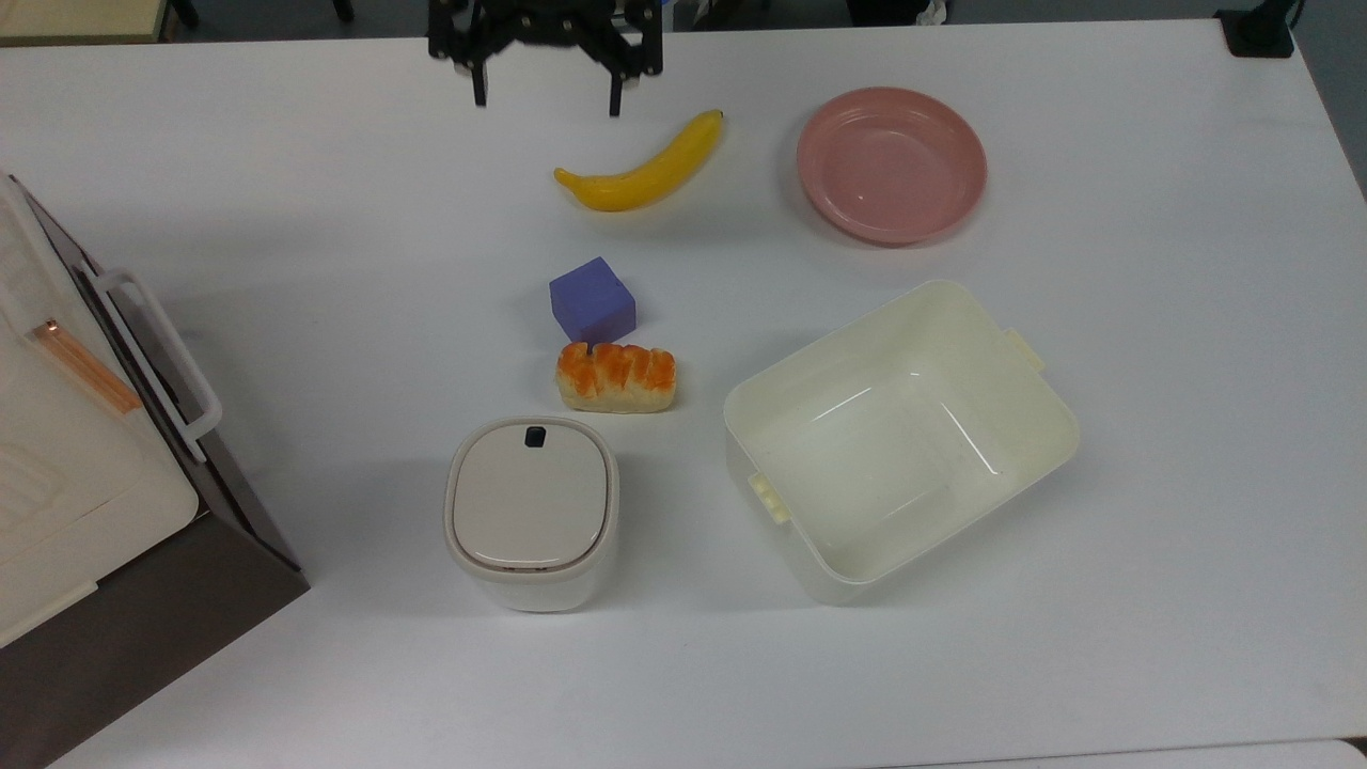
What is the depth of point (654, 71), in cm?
63.1
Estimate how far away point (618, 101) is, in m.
0.664
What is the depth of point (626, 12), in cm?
59.6
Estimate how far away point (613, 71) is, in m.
0.630
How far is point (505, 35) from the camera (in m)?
0.596
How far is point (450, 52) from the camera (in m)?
0.615
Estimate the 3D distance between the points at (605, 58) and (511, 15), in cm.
6.4
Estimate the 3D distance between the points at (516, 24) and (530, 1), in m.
0.039
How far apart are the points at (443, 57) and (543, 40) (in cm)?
6.7
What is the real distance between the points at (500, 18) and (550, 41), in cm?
3.4
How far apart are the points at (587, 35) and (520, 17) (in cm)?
4.3
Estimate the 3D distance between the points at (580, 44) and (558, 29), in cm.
1.6
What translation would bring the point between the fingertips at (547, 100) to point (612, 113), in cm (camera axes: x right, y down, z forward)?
4.6, 1.0, -0.3
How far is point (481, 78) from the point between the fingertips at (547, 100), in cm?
5.3
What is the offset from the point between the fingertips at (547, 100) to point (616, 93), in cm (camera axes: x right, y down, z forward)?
5.1, 0.1, -2.1
